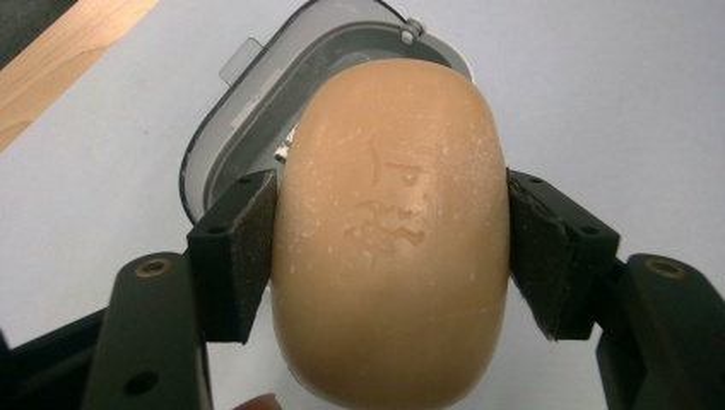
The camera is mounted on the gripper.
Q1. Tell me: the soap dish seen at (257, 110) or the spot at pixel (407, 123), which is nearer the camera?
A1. the spot at pixel (407, 123)

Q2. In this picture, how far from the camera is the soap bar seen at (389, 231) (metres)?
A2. Depth: 0.079 metres.

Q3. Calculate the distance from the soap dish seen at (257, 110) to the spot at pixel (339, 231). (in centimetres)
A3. I'd say 10.6 centimetres.

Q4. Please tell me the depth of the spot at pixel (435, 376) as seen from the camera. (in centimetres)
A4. 7.9 centimetres or so.

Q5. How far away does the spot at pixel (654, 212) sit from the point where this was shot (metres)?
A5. Around 0.190 metres.

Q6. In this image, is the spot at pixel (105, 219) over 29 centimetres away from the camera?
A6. No.

